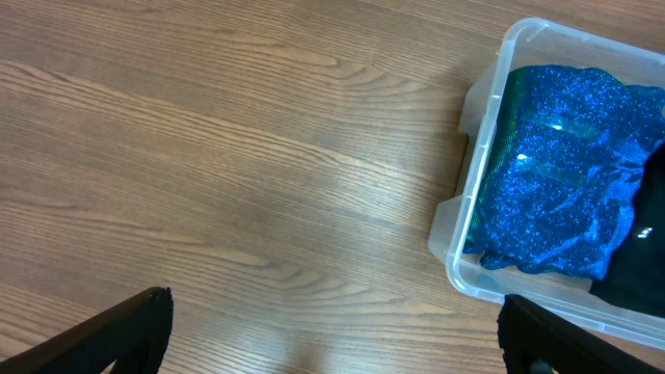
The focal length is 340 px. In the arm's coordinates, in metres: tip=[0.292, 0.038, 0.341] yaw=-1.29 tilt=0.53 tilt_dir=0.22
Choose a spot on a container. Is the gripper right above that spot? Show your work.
Container: pixel (541, 43)
Where the gripper would land: (323, 231)
Error right in the picture ≈ 0.218 m
Error up in the picture ≈ 0.199 m
Picture right, in the arm's axes = (cos(yaw), sin(yaw)) = (cos(-1.29), sin(-1.29)) = (0.277, -0.961)
Picture up, in the arm's axes = (-sin(yaw), cos(yaw)) = (0.961, 0.277)
Move = error right × picture right + error up × picture up = 0.218 × (0.277, -0.961) + 0.199 × (0.961, 0.277) = (0.252, -0.154) m
Target = tip + move = (0.292, 0.038) + (0.252, -0.154) = (0.544, -0.116) m
Distance to move = √(0.252² + (-0.154)²) = 0.295 m
Lined up (within 0.02 m)? 0.295 ≥ 0.02, so no
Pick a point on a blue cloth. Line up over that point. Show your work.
Blue cloth: pixel (580, 123)
Where the gripper would land: (323, 231)
Error right in the picture ≈ 0.246 m
Error up in the picture ≈ 0.114 m
Picture right, in the arm's axes = (cos(yaw), sin(yaw)) = (cos(-1.29), sin(-1.29)) = (0.277, -0.961)
Picture up, in the arm's axes = (-sin(yaw), cos(yaw)) = (0.961, 0.277)
Move = error right × picture right + error up × picture up = 0.246 × (0.277, -0.961) + 0.114 × (0.961, 0.277) = (0.178, -0.205) m
Target = tip + move = (0.292, 0.038) + (0.178, -0.205) = (0.470, -0.167) m
Distance to move = √(0.178² + (-0.205)²) = 0.271 m
Lined up before the move (within 0.02 m)? 0.271 ≥ 0.02, so no
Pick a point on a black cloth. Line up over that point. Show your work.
Black cloth: pixel (631, 287)
Where the gripper would land: (323, 231)
Error right in the picture ≈ 0.318 m
Error up in the picture ≈ -0.048 m
Picture right, in the arm's axes = (cos(yaw), sin(yaw)) = (cos(-1.29), sin(-1.29)) = (0.277, -0.961)
Picture up, in the arm's axes = (-sin(yaw), cos(yaw)) = (0.961, 0.277)
Move = error right × picture right + error up × picture up = 0.318 × (0.277, -0.961) + (-0.048) × (0.961, 0.277) = (0.042, -0.319) m
Target = tip + move = (0.292, 0.038) + (0.042, -0.319) = (0.334, -0.281) m
Distance to move = √(0.042² + (-0.319)²) = 0.322 m
Lined up before the move (within 0.02 m)? 0.322 ≥ 0.02, so no
